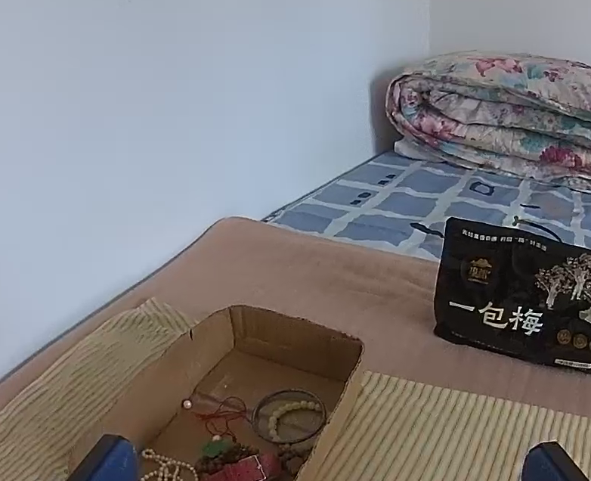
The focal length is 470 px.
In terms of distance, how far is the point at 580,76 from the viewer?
3.114 ft

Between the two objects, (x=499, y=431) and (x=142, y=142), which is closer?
(x=499, y=431)

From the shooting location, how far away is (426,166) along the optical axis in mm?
1205

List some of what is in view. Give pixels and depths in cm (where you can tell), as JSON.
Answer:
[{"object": "red watch strap", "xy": [243, 473], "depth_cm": 30.1}, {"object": "shallow cardboard box", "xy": [323, 428]}, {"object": "black snack bag", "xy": [536, 307], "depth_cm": 45.8}, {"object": "pale bead bracelet", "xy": [289, 412]}, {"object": "white pearl necklace", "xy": [165, 477]}]

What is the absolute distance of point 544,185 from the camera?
3.521 ft

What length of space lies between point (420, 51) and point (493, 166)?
1.929 feet

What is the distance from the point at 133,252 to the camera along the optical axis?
2.224 ft

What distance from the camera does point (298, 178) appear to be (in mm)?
1025

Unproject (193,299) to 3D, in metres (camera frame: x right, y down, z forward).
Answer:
(-0.141, 0.079, 0.626)

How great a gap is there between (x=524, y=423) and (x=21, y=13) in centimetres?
71.8

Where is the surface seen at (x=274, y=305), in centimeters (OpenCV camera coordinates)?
(-2.8, 8.5, 61.2)

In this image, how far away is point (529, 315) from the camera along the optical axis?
1.520ft

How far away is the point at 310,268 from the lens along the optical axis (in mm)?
690

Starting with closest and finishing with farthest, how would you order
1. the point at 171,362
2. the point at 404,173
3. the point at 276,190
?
the point at 171,362, the point at 276,190, the point at 404,173

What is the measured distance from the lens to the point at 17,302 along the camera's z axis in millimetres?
519

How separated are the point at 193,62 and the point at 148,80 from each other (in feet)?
0.315

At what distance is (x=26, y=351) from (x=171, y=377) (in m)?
0.262

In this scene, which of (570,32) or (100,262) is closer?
(100,262)
